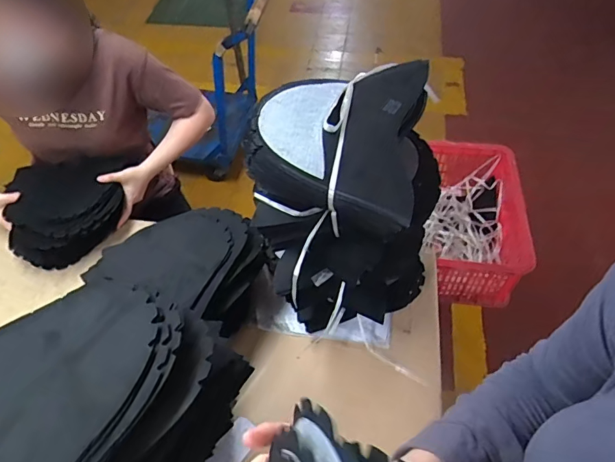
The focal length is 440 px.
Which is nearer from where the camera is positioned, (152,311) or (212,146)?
(152,311)

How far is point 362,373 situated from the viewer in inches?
32.31

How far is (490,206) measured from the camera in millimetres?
1243

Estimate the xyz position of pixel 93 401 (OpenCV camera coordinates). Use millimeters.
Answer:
(-206, 164, 427)

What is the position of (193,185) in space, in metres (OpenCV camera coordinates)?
(-0.539, -0.215, 2.097)

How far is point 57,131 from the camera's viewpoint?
979 millimetres

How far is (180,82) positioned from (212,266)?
0.49 meters

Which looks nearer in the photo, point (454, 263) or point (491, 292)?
point (454, 263)

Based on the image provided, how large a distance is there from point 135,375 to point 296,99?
0.38 metres

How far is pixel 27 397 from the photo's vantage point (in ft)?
1.44

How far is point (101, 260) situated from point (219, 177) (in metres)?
1.25

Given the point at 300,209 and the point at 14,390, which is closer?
the point at 14,390

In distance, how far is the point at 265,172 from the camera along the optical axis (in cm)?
55.9

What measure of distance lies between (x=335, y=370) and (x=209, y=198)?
1495 millimetres

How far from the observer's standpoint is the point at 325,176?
52.6 centimetres

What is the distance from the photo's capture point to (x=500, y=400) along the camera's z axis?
0.41m

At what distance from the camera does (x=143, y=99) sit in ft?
3.29

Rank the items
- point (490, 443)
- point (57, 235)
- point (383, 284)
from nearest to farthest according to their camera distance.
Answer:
point (490, 443) → point (383, 284) → point (57, 235)

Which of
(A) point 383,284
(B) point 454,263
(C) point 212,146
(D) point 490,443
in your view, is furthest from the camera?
(C) point 212,146

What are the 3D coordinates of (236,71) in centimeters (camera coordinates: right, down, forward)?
(-37.7, -84.4, 236.4)

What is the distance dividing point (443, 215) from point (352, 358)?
566 millimetres

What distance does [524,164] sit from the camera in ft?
4.84

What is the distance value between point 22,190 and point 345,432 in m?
0.84
